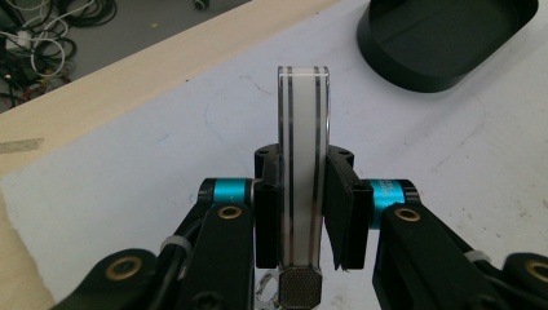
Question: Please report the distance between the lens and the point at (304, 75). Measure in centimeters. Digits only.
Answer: 9.0

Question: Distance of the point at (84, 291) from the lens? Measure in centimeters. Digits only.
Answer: 5.0

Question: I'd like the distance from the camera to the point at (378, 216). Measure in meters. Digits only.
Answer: 0.080

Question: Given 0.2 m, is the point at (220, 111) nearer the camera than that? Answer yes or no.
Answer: no

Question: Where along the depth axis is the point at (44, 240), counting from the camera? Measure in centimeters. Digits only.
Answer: 22.8

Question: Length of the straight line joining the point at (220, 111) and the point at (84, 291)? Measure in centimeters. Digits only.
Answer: 25.7

